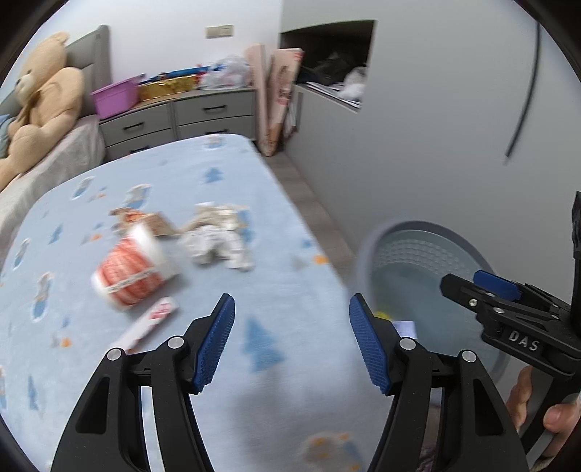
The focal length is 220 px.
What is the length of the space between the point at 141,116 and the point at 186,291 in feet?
3.904

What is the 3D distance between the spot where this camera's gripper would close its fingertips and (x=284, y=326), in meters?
0.085

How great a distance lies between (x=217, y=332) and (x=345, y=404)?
5.71 inches

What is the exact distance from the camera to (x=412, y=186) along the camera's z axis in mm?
521

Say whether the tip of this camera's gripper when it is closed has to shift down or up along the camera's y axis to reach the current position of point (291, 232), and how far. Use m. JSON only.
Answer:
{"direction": "up", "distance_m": 0.054}

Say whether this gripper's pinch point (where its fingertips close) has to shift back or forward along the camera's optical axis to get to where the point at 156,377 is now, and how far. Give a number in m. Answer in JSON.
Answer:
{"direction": "back", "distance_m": 0.077}

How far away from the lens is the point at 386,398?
16.0cm

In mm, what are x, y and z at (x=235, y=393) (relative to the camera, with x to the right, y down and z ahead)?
(-48, 125, 158)

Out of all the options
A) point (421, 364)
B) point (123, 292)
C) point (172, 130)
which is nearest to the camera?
point (421, 364)

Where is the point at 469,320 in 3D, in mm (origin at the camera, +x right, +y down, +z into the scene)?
(299, 122, 272)

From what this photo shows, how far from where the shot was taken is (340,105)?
0.715m

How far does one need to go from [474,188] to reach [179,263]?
21.53 inches

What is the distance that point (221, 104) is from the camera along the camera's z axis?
98.8cm

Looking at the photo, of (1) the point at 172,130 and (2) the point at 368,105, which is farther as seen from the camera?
(1) the point at 172,130

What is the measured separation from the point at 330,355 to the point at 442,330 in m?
0.289

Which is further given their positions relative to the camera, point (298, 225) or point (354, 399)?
point (298, 225)

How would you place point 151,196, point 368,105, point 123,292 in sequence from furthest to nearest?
point 368,105 > point 151,196 > point 123,292

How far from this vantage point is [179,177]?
35.7cm

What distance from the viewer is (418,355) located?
0.215ft

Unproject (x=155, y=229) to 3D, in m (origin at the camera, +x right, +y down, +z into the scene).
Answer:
(-0.170, -0.023, 0.241)

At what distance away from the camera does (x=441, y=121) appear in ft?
1.205

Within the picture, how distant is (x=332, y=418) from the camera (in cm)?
14.9

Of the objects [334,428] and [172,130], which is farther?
[172,130]

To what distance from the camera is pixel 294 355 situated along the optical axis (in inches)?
7.34

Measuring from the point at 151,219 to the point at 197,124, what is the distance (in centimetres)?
108.8

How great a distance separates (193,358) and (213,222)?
191 mm

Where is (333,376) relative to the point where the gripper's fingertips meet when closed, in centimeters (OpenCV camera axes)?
(3.8, 8.1, 4.5)
